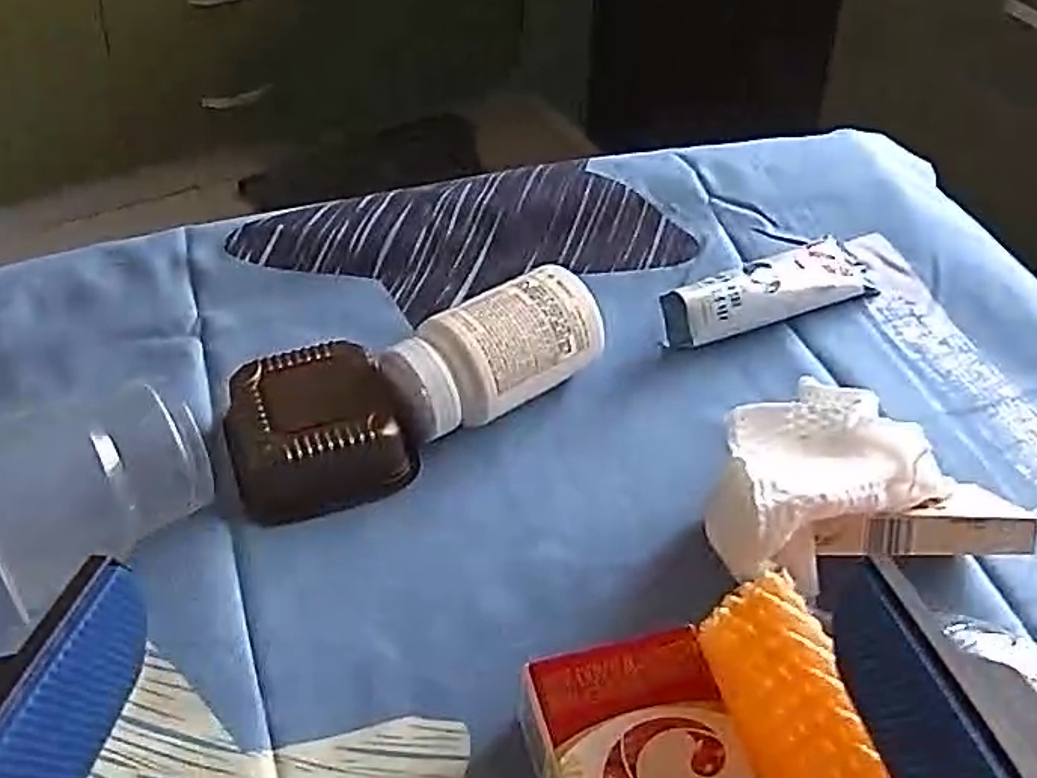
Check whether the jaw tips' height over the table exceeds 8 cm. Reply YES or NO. YES
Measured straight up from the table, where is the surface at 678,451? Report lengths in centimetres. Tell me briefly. It's 0.0 cm up.
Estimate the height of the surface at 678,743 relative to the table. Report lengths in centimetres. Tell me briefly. It's 3.5 cm up.
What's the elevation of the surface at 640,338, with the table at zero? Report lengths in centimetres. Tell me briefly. It's 0.0 cm up.
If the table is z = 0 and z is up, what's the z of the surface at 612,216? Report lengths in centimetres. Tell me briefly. Its height is 1.7 cm.
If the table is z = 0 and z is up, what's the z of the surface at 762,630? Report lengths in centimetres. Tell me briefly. Its height is 7.1 cm.
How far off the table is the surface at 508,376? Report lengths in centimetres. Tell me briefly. Its height is 3.0 cm.
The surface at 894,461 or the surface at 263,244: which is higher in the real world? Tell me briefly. The surface at 894,461 is higher.
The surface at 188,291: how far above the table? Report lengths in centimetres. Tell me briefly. It's 1.8 cm up.
